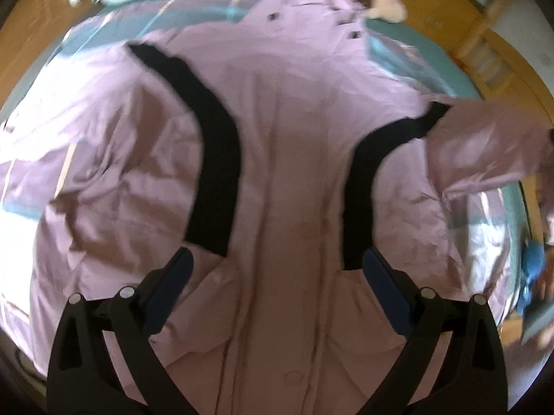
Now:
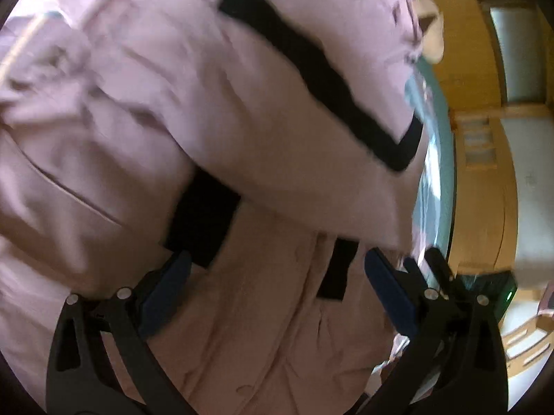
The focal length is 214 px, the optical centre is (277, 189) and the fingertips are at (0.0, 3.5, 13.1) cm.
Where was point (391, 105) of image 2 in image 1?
[359, 85]
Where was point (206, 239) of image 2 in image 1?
[217, 233]
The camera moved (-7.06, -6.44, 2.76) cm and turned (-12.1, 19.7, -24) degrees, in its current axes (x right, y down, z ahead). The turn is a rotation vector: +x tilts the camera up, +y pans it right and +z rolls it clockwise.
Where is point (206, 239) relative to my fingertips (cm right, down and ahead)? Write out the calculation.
Match in image 1: (217, 233)
Lens distortion: small
Corrected for the turn = (217, 233) rotated by (12.1, -19.7, 24) degrees = (122, 142)
Shift in y = 142 − 239 = -97 px
Pixels from centre = 142 − 189 = -47 px
Depth = (focal length × move down − pixels from centre × move ahead) / shift = (214 × (-6.44) − (-47) × 2.76) / (-97) = (-1378.16 − (-129.72)) / (-97) = -1248.44 / (-97) = 12.9 cm
Right of the camera ≈ -4.5 cm
Down from the camera ≈ 3.2 cm
From the fingertips = (right, down, depth) − fingertips = (-4.5, 3.2, 12.9) − (0.0, 3.5, 13.1) = (-4.5, -0.3, -0.2) cm
Between the fingers? maybe
